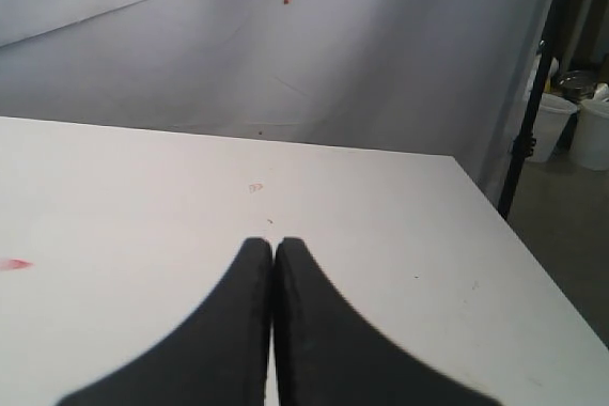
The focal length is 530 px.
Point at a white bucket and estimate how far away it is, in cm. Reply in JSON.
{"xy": [591, 139], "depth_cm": 257.6}
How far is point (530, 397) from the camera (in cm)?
36.8
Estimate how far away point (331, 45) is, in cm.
94.8
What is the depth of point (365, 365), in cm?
6.6
